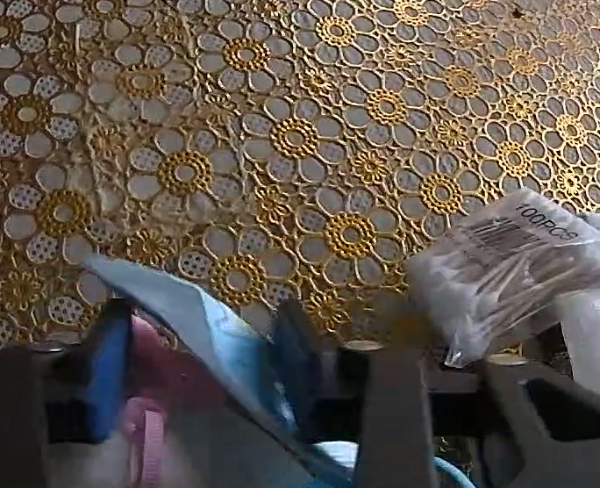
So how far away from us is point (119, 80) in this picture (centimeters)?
Roughly 25.5 centimeters
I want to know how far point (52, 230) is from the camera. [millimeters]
Roughly 222 millimeters
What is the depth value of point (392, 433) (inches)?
Roughly 3.1 inches
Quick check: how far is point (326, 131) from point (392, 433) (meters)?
Roughly 0.208 meters
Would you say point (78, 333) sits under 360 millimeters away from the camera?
Yes
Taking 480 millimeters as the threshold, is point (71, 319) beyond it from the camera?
No
